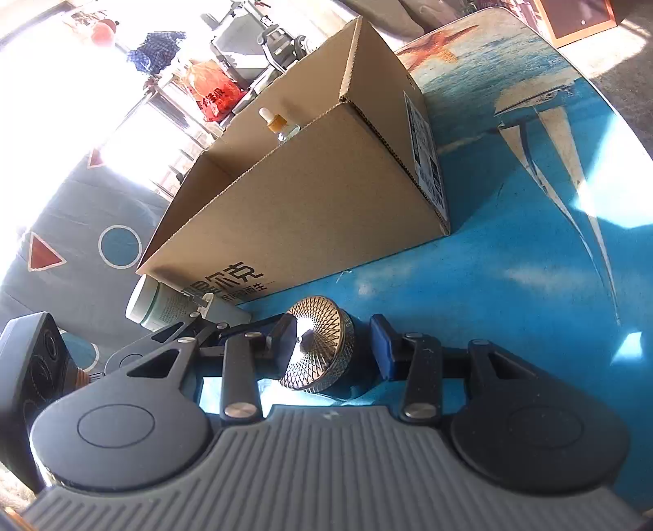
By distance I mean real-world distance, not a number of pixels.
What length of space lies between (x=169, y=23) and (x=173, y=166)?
1088 millimetres

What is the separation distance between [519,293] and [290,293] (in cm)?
19.9

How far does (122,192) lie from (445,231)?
161.5 cm

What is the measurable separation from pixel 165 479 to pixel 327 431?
0.105 feet

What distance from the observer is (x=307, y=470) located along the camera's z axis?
41mm

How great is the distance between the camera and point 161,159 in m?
1.579

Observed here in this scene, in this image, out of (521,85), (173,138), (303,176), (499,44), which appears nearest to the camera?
(303,176)

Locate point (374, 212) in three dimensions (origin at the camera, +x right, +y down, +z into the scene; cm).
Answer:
(2.6, -2.2, 18.4)

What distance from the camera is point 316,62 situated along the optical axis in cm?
30.5

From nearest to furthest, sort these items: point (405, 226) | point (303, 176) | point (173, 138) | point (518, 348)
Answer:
point (518, 348) < point (303, 176) < point (405, 226) < point (173, 138)

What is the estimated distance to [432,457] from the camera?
4.3 cm

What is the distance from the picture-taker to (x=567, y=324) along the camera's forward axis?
0.377 ft

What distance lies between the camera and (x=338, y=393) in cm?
14.0

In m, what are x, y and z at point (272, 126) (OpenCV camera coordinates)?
(-0.071, -0.150, 0.348)

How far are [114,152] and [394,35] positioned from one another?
5.066 ft

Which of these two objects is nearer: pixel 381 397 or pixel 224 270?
pixel 381 397

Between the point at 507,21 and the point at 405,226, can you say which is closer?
the point at 405,226

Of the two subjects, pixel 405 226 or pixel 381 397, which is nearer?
pixel 381 397

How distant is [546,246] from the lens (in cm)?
14.3

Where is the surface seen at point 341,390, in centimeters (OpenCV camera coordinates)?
(0.5, 6.9, 13.9)

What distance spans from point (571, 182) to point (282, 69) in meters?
1.387

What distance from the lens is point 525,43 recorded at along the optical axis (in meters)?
0.239

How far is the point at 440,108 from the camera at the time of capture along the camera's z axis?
0.920ft
